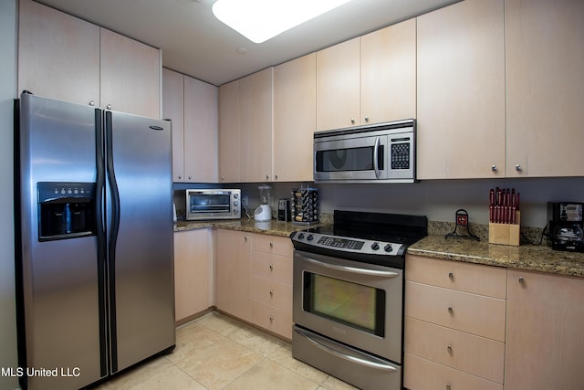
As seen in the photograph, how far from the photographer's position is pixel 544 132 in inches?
58.0

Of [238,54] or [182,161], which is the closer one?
[238,54]

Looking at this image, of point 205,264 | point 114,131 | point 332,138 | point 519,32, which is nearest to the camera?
point 519,32

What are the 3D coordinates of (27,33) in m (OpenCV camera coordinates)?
(-1.63, -0.99, 1.71)

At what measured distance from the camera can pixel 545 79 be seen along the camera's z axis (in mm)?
1465

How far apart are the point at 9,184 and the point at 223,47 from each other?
174 cm

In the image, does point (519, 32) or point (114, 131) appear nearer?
point (519, 32)

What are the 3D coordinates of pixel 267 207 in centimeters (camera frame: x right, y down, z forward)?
(-26, 14, 295)

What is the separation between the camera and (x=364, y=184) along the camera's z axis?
2.45m

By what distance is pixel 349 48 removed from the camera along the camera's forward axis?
2.14 m

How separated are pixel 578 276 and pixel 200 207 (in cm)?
277

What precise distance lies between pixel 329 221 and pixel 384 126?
1059mm

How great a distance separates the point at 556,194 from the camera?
66.8 inches

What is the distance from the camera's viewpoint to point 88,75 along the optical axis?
1.96 meters

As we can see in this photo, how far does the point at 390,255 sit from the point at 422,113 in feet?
3.16

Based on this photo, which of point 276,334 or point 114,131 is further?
point 276,334

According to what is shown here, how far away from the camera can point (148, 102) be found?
2.28 metres

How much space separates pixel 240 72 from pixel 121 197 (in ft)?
5.62

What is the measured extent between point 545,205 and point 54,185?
2.93 metres

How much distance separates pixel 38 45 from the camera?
1.75 meters

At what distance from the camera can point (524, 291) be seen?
4.35 ft

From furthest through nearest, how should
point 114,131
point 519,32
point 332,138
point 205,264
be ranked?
point 205,264 > point 332,138 > point 114,131 > point 519,32

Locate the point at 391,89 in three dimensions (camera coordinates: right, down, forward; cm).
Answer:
(70, -74, 195)
